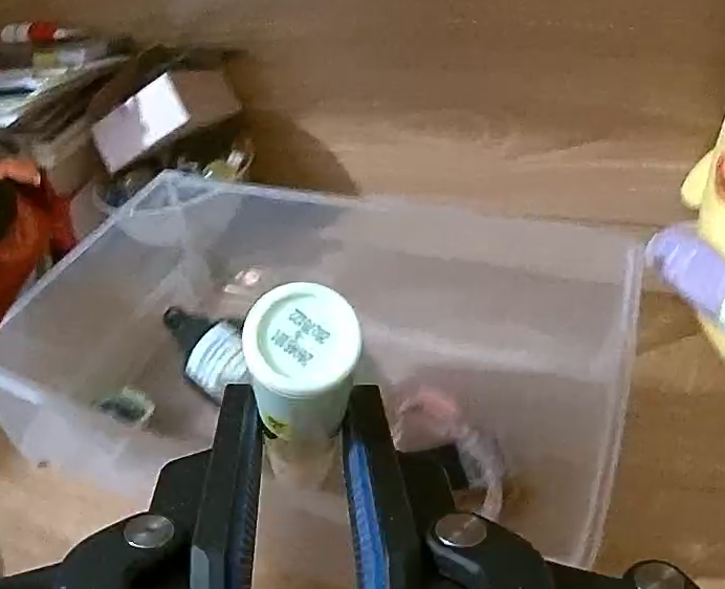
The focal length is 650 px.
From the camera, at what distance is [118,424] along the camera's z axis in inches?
8.42

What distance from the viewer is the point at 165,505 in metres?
0.09

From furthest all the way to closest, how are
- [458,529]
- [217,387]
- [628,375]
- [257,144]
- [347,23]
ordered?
1. [257,144]
2. [347,23]
3. [217,387]
4. [628,375]
5. [458,529]

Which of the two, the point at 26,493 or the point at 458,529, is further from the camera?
the point at 26,493

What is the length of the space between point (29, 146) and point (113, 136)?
0.06 m

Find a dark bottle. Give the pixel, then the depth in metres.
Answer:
(199, 353), 0.284 metres

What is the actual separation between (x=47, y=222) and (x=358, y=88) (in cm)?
26.6

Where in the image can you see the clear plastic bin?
[514, 307]

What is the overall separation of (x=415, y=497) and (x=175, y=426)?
240 mm

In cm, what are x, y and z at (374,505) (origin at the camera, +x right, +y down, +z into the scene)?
(0.2, 2.9, 8.6)

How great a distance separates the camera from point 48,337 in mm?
284

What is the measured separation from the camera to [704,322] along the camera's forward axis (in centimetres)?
27.1

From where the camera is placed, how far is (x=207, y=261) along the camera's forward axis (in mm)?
381

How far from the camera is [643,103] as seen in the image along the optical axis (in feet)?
1.13

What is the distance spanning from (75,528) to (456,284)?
0.21 m

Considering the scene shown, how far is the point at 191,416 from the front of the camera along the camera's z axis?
1.021ft

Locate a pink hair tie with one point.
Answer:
(452, 432)

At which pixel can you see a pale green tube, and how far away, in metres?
(302, 353), 0.089 metres

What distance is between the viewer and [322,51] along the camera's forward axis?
1.268ft

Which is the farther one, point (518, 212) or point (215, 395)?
point (518, 212)

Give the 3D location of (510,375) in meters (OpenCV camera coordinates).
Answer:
(0.073, 0.040, 0.313)
